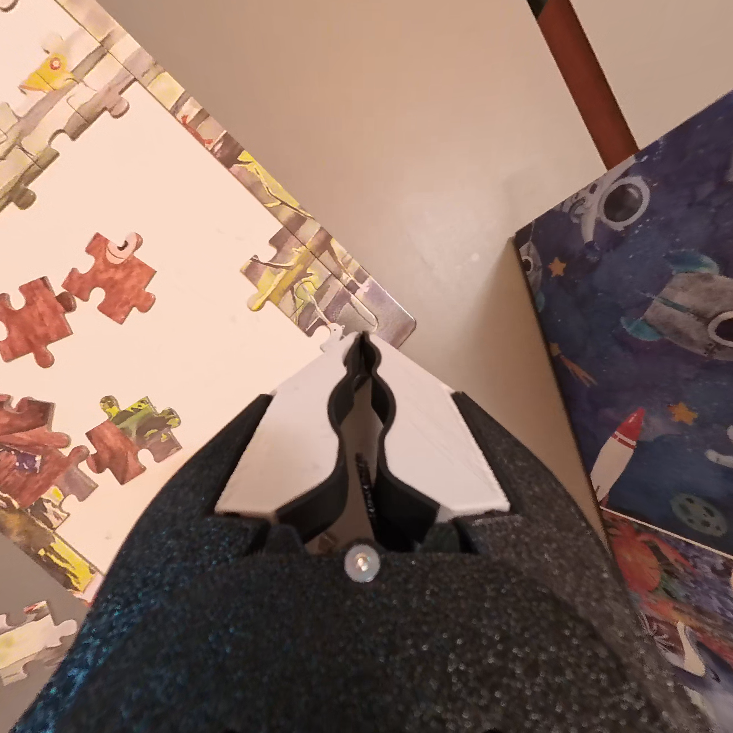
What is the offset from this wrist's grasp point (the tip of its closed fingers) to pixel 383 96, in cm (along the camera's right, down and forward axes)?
(1.0, -12.1, 0.3)

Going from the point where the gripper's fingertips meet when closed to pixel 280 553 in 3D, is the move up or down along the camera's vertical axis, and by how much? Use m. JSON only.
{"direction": "down", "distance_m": 0.049}

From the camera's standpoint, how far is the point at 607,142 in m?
0.162

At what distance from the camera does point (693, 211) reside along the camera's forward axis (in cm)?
9.4

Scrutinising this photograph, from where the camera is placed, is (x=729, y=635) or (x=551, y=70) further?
(x=551, y=70)

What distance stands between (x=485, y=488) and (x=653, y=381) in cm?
10.3

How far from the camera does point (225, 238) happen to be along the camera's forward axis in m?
0.153

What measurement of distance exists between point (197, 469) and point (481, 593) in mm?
64

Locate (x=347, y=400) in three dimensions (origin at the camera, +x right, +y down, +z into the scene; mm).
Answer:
(-6, 12, 107)

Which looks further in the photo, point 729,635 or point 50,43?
point 50,43

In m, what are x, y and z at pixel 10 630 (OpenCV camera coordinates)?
(-0.174, 0.129, 0.151)

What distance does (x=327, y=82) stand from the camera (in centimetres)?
15.4

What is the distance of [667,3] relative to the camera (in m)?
0.161

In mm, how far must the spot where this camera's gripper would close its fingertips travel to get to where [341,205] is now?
67

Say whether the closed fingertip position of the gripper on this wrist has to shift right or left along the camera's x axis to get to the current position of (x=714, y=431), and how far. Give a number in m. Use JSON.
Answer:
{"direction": "right", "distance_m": 0.122}

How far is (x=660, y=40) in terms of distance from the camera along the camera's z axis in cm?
16.2

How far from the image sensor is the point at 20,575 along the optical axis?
15.0 centimetres

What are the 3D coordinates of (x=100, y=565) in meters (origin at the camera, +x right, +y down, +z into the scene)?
(-0.132, 0.099, 0.153)

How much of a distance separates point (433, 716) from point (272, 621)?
0.024m

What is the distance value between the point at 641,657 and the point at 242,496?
2.80 inches

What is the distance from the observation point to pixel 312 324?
156 millimetres

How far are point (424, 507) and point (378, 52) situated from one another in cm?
20.9

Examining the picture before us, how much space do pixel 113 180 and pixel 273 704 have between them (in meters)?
0.206

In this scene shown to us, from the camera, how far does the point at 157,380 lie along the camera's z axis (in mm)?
153
